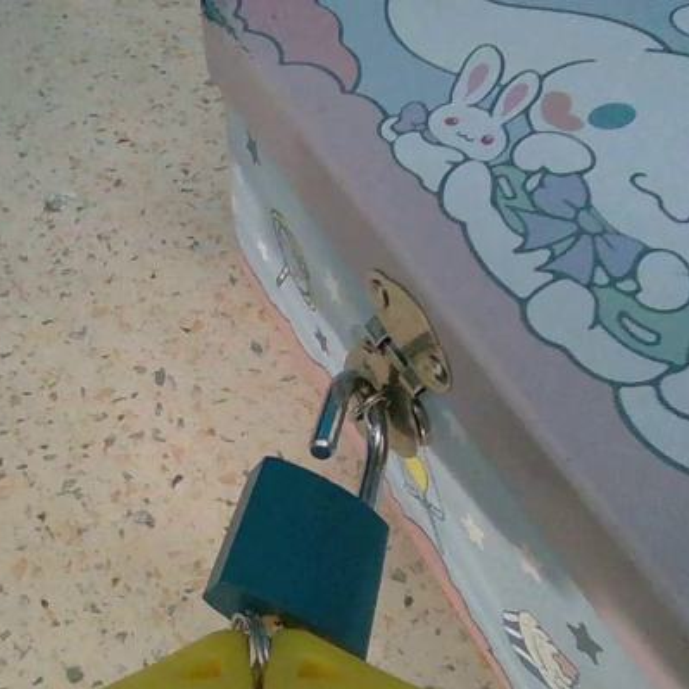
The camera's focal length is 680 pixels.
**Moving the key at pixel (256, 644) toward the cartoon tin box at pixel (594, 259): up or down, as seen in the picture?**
up

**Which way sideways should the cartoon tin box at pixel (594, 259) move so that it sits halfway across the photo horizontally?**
left

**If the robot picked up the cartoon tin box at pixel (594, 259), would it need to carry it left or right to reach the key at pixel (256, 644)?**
left

